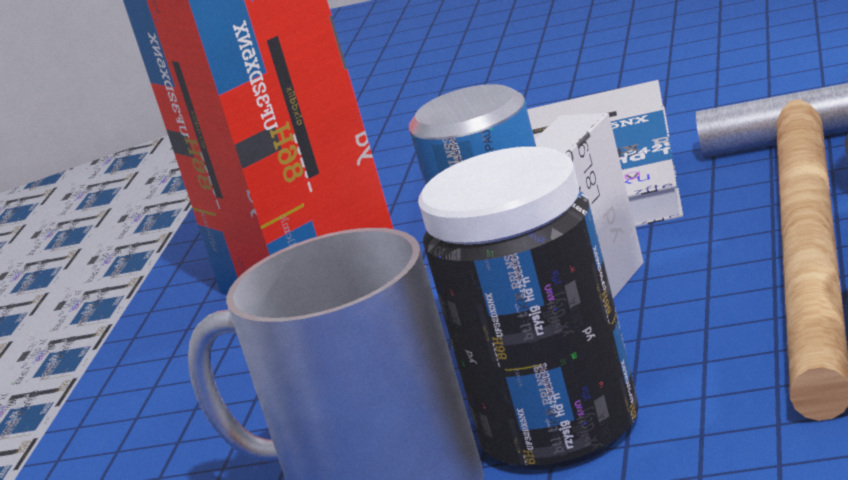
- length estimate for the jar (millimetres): 135
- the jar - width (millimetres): 70
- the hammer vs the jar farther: hammer
